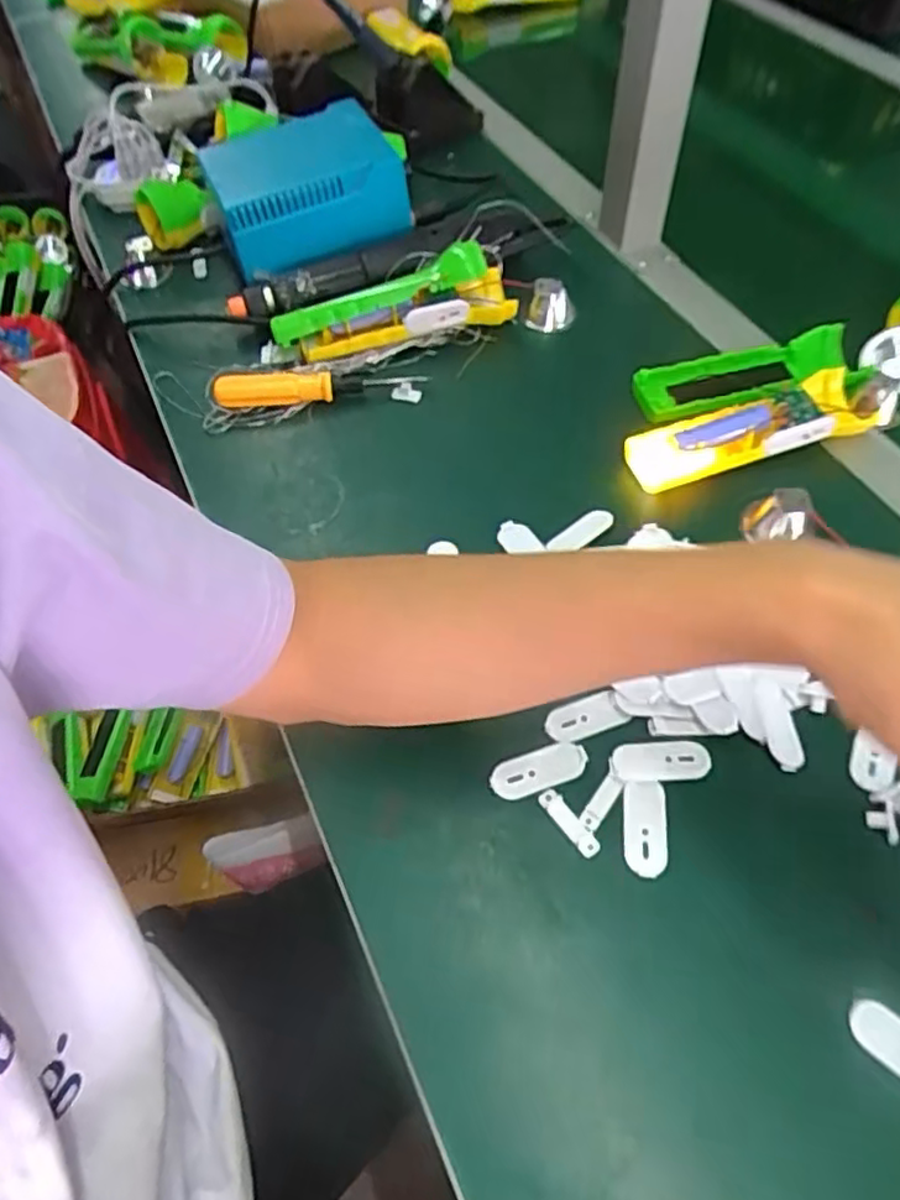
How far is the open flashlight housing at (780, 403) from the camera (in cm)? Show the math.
Edges: (623, 441), (899, 375)
Physical span parallel to the image plane ≈ 19.2 cm
Span in the image = √((899 - 623)² + (441 - 375)²) = 284 px
Focal length ≈ 750 px
Depth = focal length · physical span / span in the image = 750 · 19.2 / 284 = 50.7 cm
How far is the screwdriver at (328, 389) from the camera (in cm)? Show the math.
Edges: (209, 386), (425, 382)
Physical span parallel to the image plane ≈ 15.3 cm
Span in the image = √((425 - 209)² + (386 - 382)²) = 216 px
Depth = focal length · physical span / span in the image = 750 · 15.3 / 216 = 53.1 cm
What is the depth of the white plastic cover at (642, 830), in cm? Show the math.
Edges: (643, 781), (646, 879)
Physical span parallel to the image plane ≈ 4.8 cm
Span in the image = √((646 - 643)² + (879 - 781)²) = 98 px
Depth = focal length · physical span / span in the image = 750 · 4.8 / 98 = 36.7 cm
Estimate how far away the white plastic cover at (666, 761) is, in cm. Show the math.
Edges: (609, 764), (711, 759)
Physical span parallel to the image plane ≈ 5.1 cm
Span in the image = √((711 - 609)² + (764 - 759)²) = 102 px
Depth = focal length · physical span / span in the image = 750 · 5.1 / 102 = 37.5 cm
